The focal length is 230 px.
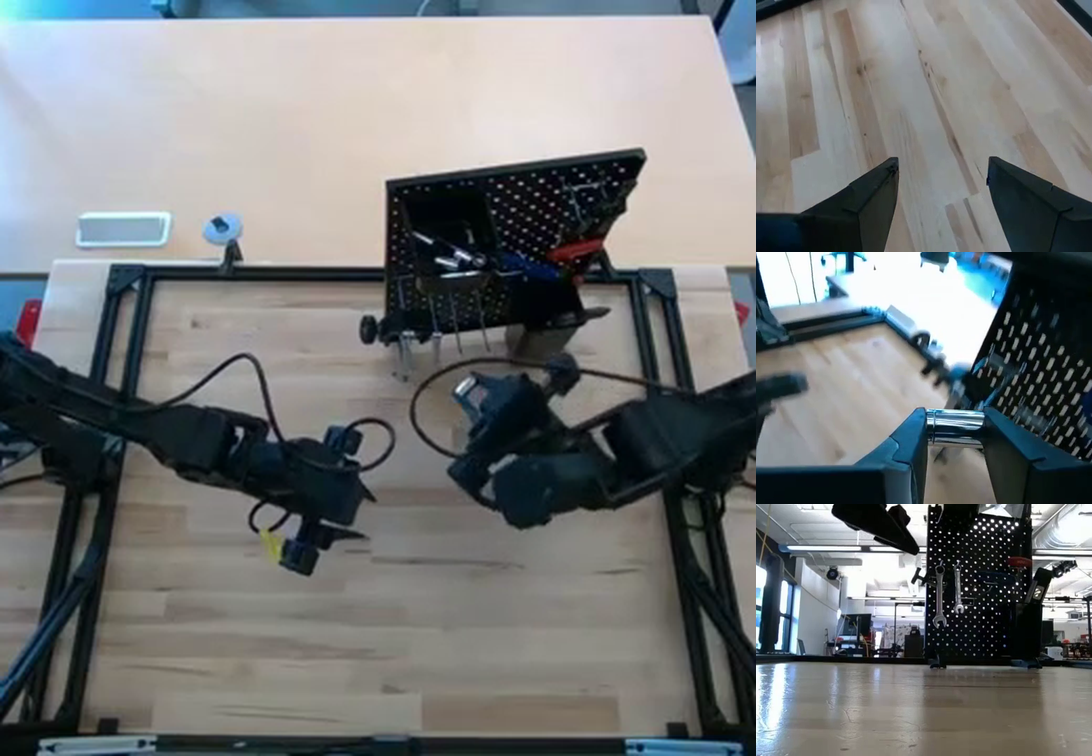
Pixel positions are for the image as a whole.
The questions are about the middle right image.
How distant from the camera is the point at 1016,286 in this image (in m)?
0.255

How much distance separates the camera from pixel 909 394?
548mm

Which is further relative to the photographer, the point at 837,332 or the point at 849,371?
the point at 837,332

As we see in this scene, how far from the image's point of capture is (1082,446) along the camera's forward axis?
0.923 ft

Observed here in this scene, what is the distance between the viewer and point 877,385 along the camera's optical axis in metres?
0.547

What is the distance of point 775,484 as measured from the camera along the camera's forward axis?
1.47 inches

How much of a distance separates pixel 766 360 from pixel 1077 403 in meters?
0.607

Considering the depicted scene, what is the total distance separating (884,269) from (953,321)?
619 mm

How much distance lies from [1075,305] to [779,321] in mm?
664

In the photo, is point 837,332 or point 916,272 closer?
point 837,332

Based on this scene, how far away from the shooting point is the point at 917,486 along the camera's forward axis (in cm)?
7.1

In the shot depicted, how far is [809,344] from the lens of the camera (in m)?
0.593

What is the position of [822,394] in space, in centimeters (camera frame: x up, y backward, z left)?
(-3.5, -49.4, 21.5)

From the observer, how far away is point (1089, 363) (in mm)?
243

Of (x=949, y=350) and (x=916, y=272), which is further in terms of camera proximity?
(x=916, y=272)

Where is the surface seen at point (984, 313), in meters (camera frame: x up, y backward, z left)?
(0.313, -1.098, -0.297)

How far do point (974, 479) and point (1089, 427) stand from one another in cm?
23.3
